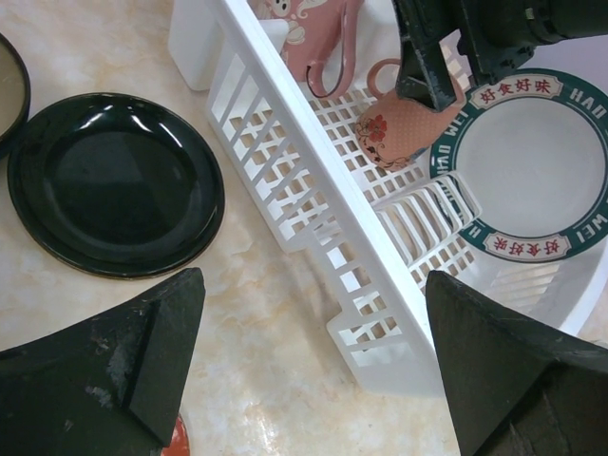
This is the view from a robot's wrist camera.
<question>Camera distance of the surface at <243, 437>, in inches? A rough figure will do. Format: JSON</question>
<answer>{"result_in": 12}</answer>
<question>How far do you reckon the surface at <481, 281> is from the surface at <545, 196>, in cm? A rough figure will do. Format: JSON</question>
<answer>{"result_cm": 12}</answer>
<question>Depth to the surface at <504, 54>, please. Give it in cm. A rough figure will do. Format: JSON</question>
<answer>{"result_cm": 31}</answer>
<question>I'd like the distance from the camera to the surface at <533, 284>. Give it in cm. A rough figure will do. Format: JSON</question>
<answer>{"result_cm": 40}</answer>
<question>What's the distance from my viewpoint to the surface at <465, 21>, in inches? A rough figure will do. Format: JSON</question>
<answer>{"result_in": 11}</answer>
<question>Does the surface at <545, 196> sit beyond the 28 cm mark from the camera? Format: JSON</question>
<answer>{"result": true}</answer>
